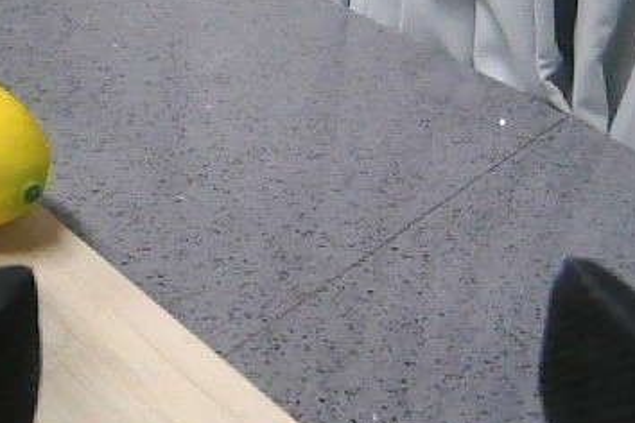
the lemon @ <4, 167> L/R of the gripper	left
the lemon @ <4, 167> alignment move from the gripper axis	left: 122 millimeters, then down: 88 millimeters
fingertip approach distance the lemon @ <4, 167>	231 millimeters
